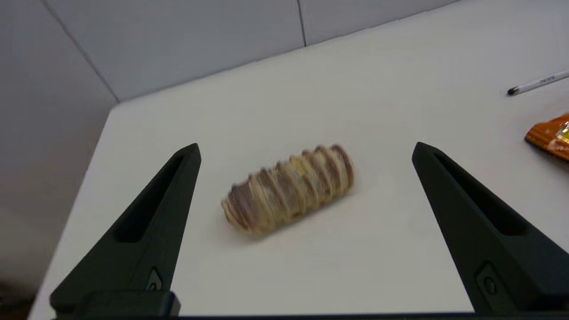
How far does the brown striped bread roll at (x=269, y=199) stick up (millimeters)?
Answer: 44
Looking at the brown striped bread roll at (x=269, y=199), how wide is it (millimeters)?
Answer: 61
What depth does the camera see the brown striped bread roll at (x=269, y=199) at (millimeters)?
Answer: 289
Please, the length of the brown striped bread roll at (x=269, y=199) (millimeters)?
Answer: 143
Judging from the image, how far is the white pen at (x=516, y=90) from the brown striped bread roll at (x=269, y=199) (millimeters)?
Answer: 363
